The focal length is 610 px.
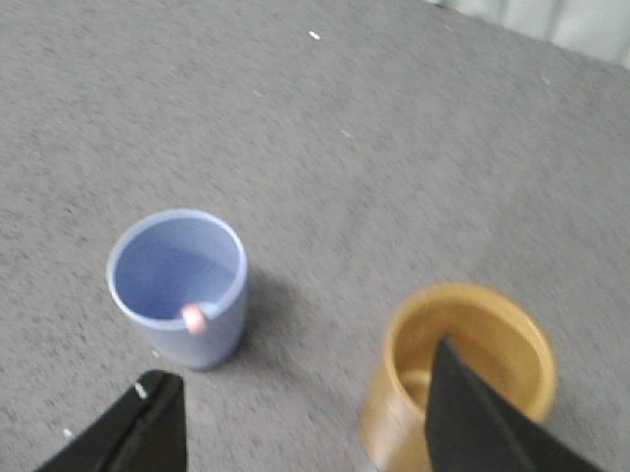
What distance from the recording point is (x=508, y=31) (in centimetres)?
61.7

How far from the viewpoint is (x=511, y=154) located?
1.755ft

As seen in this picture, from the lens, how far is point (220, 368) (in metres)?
0.43

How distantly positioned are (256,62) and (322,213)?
18.3cm

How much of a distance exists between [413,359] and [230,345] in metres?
0.12

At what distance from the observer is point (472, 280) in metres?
0.47

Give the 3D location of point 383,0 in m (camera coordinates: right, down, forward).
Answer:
(0.070, -0.242, 0.638)

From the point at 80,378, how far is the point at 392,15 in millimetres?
451

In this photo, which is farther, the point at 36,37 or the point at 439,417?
the point at 36,37

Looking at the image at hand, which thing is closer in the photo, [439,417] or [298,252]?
[439,417]

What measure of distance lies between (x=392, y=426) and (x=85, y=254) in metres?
0.28

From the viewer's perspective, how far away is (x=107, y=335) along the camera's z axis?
43.8cm

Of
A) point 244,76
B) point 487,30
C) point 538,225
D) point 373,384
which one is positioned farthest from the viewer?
point 487,30

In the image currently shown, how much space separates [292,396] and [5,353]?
0.21 metres

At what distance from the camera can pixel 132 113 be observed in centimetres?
55.0

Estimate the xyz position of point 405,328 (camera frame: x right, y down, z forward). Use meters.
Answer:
(0.047, 0.048, 0.322)

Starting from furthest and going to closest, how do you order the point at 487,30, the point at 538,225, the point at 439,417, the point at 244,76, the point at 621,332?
the point at 487,30
the point at 244,76
the point at 538,225
the point at 621,332
the point at 439,417

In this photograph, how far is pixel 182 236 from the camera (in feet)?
1.25

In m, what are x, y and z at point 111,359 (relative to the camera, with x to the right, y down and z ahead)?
(-0.145, 0.088, 0.429)

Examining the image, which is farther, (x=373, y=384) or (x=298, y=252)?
(x=298, y=252)

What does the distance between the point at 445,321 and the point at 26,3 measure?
0.55 metres

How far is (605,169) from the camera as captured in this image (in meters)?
0.53

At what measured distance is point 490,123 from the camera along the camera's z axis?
0.55 m
